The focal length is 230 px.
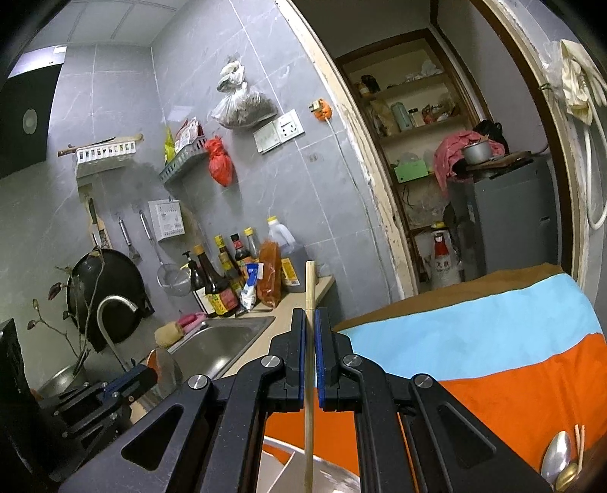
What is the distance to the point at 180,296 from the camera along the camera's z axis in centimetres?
82.7

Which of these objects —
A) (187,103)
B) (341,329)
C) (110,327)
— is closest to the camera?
(341,329)

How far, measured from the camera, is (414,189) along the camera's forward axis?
5.578ft

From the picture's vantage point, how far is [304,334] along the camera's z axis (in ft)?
0.324

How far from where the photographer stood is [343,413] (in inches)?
9.84

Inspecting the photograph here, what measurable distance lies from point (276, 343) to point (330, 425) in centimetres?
23.4

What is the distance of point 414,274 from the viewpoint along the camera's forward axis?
0.719m

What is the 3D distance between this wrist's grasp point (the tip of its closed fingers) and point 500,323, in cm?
31.9

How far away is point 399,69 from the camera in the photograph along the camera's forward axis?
1.377 metres

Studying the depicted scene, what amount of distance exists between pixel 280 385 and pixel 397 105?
205.7 cm

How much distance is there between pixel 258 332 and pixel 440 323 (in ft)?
1.412

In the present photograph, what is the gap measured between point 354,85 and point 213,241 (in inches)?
66.76

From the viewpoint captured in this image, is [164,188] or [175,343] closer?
[175,343]

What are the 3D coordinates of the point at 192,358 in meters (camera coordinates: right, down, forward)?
(-0.388, 0.352, 0.680)

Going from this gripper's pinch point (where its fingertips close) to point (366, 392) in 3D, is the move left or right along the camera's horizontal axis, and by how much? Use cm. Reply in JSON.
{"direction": "right", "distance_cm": 1.8}

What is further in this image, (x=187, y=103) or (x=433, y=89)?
(x=433, y=89)

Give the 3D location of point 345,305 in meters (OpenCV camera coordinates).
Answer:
(0.142, 0.176, 0.802)

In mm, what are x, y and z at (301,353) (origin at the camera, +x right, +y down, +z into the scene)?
(-2, 38, 86)

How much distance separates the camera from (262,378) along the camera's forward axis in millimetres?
70

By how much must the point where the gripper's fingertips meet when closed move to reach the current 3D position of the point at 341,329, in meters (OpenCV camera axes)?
(0.072, 0.112, 0.323)

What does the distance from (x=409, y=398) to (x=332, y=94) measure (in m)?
0.727

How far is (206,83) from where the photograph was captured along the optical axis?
697 millimetres

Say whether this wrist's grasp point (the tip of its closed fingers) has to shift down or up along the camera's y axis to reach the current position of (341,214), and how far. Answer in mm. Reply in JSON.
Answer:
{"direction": "up", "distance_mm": 161}

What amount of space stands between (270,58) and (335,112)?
1.070 feet

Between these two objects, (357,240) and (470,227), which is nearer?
(357,240)

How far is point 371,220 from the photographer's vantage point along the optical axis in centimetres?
66.4

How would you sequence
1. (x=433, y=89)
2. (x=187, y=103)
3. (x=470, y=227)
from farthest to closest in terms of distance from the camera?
(x=433, y=89) → (x=470, y=227) → (x=187, y=103)
